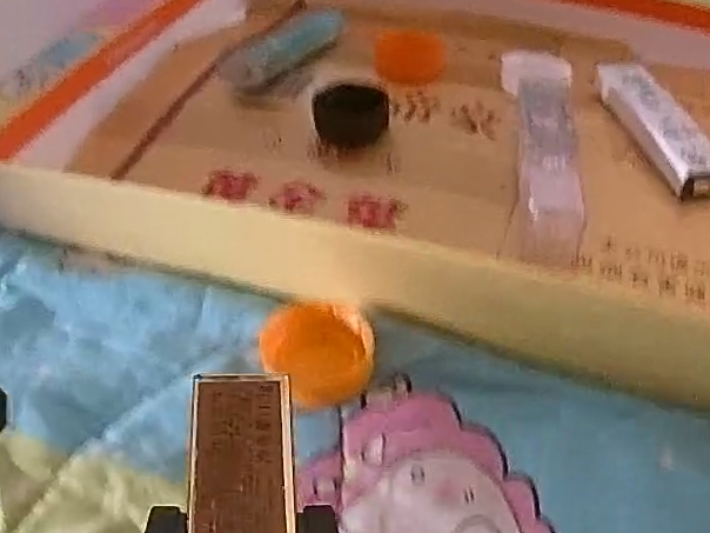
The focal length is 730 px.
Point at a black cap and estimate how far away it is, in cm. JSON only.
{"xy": [349, 114], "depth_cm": 26.5}
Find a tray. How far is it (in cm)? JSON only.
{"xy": [496, 306], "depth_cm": 18.4}
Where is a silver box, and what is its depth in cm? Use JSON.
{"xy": [667, 130], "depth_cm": 23.4}
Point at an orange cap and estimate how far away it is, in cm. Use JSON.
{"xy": [408, 53], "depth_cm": 29.3}
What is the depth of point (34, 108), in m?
0.277
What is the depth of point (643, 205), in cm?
22.7
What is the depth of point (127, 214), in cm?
22.7
